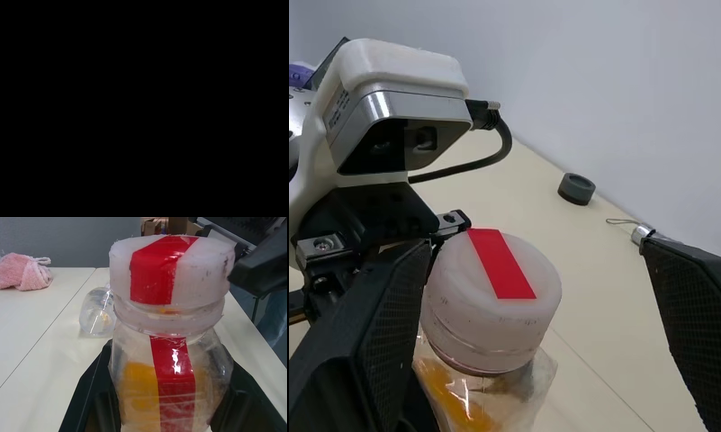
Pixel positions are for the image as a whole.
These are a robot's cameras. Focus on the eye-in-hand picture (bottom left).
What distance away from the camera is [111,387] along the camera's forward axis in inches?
2.39

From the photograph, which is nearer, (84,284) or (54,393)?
(54,393)

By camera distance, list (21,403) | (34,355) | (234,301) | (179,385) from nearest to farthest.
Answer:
(179,385) → (21,403) → (34,355) → (234,301)

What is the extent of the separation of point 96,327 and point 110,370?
0.833ft

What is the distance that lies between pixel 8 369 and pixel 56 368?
0.068 metres

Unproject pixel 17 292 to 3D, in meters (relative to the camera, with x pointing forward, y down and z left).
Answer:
(0.463, -0.087, 0.330)

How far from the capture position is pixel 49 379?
23.8 centimetres

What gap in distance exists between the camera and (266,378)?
0.778 feet

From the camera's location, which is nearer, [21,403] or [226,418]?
[226,418]

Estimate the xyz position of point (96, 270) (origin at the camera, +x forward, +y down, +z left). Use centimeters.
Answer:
(59.6, -18.7, 15.9)

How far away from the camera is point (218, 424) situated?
66mm

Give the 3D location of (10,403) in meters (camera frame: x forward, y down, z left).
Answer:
(0.210, 0.093, 0.158)

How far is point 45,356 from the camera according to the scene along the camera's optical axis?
0.896ft

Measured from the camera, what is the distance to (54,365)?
259 mm

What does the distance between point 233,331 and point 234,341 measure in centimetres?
3.1

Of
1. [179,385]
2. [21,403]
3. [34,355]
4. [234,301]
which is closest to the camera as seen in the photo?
[179,385]

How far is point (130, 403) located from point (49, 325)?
0.328 meters

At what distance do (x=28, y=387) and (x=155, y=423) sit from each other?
228 mm

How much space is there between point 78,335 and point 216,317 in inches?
11.33

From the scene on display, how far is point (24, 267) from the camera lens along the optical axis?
45.2 cm

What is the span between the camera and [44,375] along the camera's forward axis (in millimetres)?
243

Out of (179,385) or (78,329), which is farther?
(78,329)

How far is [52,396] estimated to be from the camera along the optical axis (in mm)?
218
